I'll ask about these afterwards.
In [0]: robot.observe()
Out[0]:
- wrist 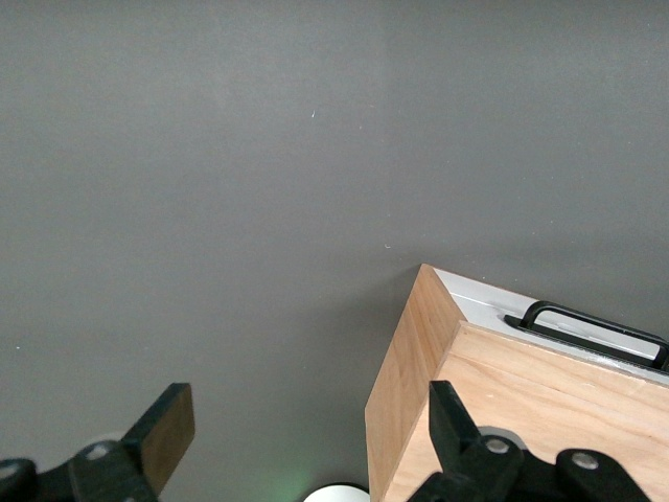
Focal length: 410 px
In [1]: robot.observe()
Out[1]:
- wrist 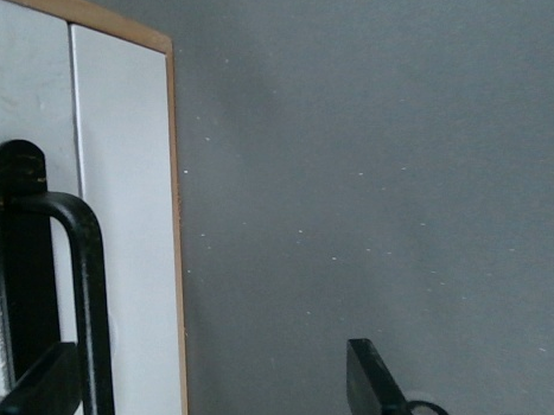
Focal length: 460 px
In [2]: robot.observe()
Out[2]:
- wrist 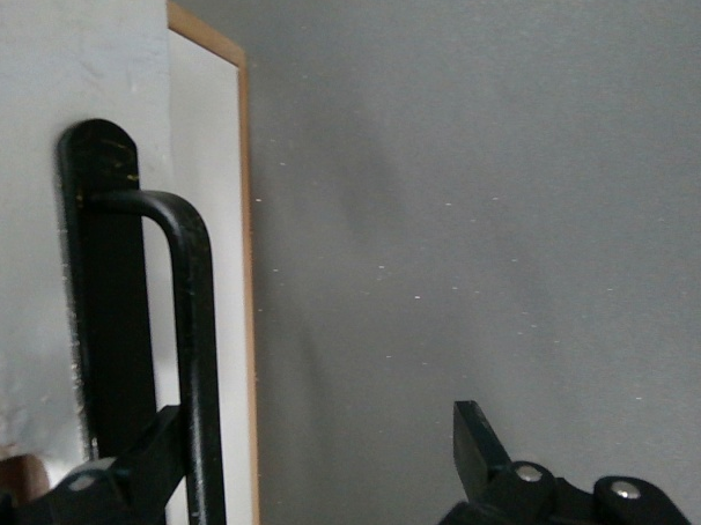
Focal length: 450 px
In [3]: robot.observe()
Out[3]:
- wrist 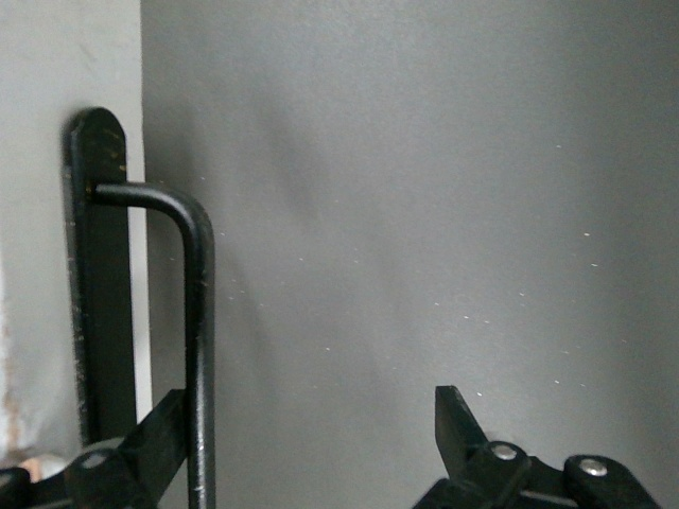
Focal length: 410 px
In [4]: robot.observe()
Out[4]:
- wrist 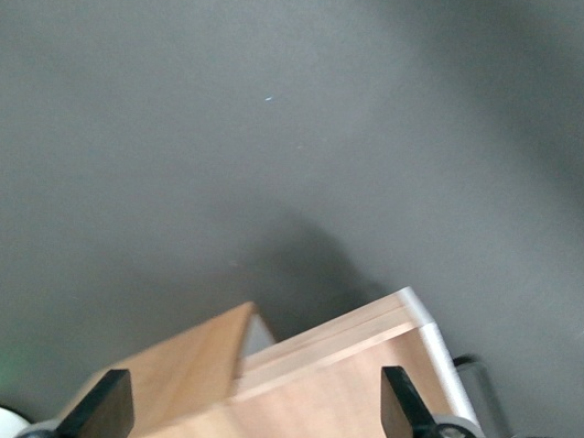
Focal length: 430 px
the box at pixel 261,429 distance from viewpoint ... 45 cm
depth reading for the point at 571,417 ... 57 cm
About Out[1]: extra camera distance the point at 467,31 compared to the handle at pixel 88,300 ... 11 cm
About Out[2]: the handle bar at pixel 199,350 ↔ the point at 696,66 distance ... 27 cm
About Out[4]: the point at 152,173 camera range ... 52 cm
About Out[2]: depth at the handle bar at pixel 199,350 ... 13 cm
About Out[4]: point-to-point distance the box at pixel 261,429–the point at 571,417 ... 43 cm
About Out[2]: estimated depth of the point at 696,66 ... 23 cm
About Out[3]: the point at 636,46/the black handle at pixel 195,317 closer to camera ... the black handle at pixel 195,317
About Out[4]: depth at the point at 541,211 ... 50 cm
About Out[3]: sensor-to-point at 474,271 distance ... 28 cm
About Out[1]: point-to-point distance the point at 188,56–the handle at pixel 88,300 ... 20 cm
